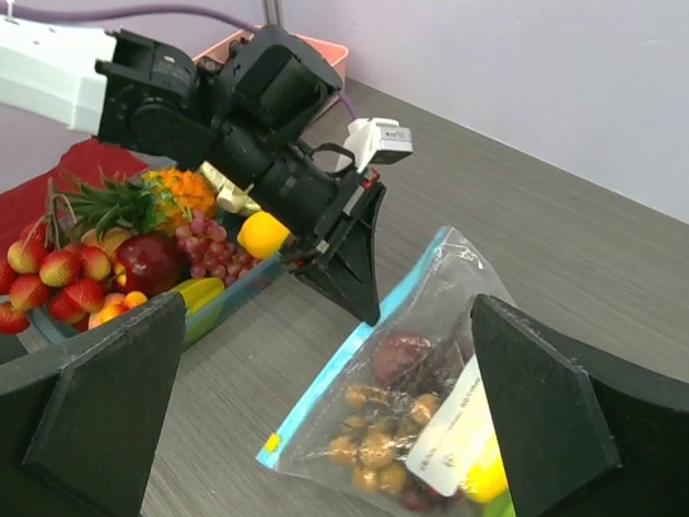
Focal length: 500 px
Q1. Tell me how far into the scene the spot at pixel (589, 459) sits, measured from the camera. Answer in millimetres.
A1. 82mm.

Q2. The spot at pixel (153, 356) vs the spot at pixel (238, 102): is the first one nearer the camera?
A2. Yep.

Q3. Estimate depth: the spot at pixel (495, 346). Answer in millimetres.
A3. 129mm.

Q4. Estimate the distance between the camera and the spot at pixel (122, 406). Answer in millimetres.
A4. 107mm.

